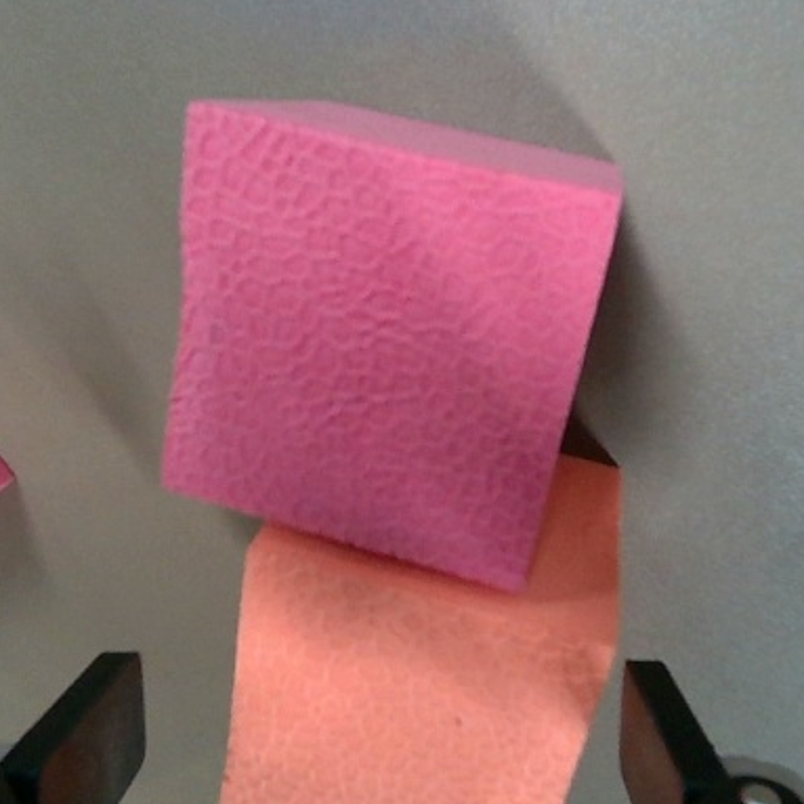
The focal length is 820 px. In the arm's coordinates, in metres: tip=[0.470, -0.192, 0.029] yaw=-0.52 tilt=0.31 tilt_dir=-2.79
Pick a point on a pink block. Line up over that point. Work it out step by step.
Pink block: pixel (393, 273)
Spot straight below the gripper: (383, 701)
Offset right in the image ~ 0.012 m
Offset up in the image ~ 0.091 m
Image right, in the arm's axes = (cos(yaw), sin(yaw)) = (cos(-0.52), sin(-0.52)) = (0.868, -0.497)
Image up, in the arm's axes = (-sin(yaw), cos(yaw)) = (0.497, 0.868)
Move = offset right * image right + offset up * image up = 0.012 * (0.868, -0.497) + 0.091 * (0.497, 0.868) = (0.056, 0.073) m
New position = tip + move = (0.470, -0.192) + (0.056, 0.073) = (0.526, -0.119) m
Distance to move = sqrt(0.056**2 + 0.073**2) = 0.092 m
Lined up to begin with (within 0.02 m)? 0.092 >= 0.02, so no
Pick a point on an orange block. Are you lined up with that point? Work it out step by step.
Orange block: pixel (416, 704)
Spot straight below the gripper: (383, 701)
Offset right in the image ~ 0.013 m
Offset up in the image ~ 0.021 m
Image right, in the arm's axes = (cos(yaw), sin(yaw)) = (cos(-0.52), sin(-0.52)) = (0.868, -0.497)
Image up, in the arm's axes = (-sin(yaw), cos(yaw)) = (0.497, 0.868)
Move = offset right * image right + offset up * image up = 0.013 * (0.868, -0.497) + 0.021 * (0.497, 0.868) = (0.022, 0.012) m
New position = tip + move = (0.470, -0.192) + (0.022, 0.012) = (0.492, -0.180) m
Distance to move = sqrt(0.022**2 + 0.012**2) = 0.025 m
Lined up (within 0.02 m)? 0.025 >= 0.02, so no
